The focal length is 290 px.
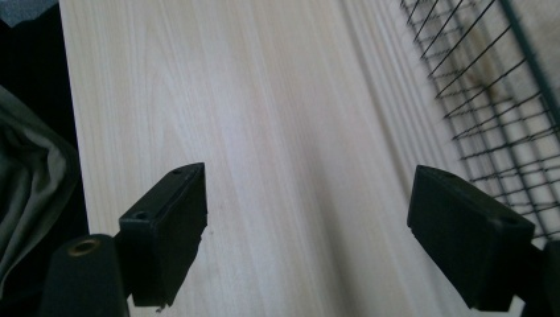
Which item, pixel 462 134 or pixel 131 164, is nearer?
pixel 462 134

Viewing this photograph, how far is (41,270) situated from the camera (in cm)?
29.3

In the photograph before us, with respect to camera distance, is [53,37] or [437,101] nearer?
[437,101]

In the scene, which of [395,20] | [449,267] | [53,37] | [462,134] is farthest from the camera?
[53,37]

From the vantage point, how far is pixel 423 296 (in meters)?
0.16

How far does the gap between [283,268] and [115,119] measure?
0.517 feet

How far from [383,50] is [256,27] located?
8.9 cm

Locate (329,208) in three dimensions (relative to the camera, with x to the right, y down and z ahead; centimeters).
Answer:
(3.1, 3.1, 17.7)

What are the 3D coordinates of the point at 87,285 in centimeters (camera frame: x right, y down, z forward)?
(-3.4, 2.3, 5.0)

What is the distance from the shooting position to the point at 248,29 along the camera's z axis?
0.668 feet

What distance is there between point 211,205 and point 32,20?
326mm

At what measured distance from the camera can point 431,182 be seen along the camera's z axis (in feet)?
0.28

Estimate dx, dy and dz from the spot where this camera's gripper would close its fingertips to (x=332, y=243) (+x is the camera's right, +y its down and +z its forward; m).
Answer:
(0.023, 0.045, 0.061)

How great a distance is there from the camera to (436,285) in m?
0.16

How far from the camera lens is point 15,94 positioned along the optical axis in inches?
12.42

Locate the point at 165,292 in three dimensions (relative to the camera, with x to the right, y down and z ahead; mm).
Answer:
(-27, 32, 68)

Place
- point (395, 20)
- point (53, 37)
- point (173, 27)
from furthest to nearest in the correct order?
1. point (53, 37)
2. point (173, 27)
3. point (395, 20)

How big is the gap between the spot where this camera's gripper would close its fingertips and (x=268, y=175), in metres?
0.07

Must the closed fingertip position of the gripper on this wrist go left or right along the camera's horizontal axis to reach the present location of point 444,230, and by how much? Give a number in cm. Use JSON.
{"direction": "right", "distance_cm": 3.8}

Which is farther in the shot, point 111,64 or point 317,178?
point 111,64

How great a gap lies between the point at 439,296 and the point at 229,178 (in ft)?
0.47

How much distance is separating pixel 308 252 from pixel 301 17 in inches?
6.21

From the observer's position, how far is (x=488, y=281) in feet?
0.21

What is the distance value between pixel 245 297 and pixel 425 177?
136 mm

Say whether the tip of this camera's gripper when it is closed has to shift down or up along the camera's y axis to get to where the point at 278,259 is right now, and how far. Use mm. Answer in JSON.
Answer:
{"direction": "down", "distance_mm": 56}

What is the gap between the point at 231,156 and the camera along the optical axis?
191mm

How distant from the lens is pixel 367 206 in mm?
174
